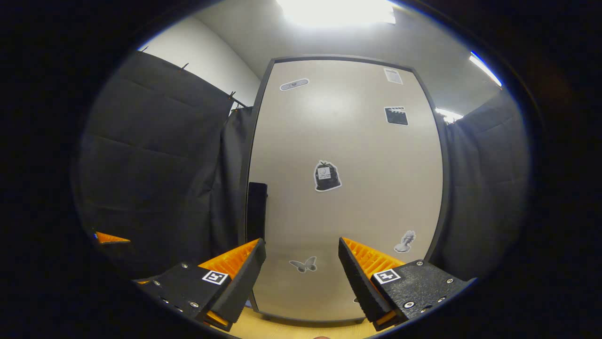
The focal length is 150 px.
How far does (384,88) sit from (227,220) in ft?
2.873

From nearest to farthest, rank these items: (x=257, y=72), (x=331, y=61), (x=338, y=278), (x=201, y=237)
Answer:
(x=338, y=278) → (x=331, y=61) → (x=201, y=237) → (x=257, y=72)

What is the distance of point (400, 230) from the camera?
0.193 meters

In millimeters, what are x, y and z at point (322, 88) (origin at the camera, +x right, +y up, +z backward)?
(42, 192, -254)

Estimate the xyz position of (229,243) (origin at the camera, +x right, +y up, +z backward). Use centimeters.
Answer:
(-39.6, -43.9, -67.0)

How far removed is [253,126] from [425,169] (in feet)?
1.093

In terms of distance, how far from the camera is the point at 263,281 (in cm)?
22.5

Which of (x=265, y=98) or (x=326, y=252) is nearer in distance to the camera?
(x=326, y=252)

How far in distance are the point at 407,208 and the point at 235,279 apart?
251mm

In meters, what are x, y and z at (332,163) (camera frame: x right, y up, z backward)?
(0.048, 0.017, -0.232)

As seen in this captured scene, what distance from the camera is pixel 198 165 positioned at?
68.2cm

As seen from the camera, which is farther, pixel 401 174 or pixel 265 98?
pixel 265 98

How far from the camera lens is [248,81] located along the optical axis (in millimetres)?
1784

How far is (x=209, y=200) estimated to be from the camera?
2.283ft

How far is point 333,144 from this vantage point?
0.236 metres

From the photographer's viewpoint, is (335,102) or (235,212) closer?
(335,102)

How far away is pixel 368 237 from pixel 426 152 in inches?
7.62

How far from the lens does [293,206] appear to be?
0.774 feet

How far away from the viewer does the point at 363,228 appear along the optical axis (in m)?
0.208

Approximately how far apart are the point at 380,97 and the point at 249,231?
359 millimetres

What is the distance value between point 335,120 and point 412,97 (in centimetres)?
19.0

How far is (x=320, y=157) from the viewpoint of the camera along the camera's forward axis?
23.7cm

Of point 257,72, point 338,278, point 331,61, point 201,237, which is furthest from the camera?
point 257,72
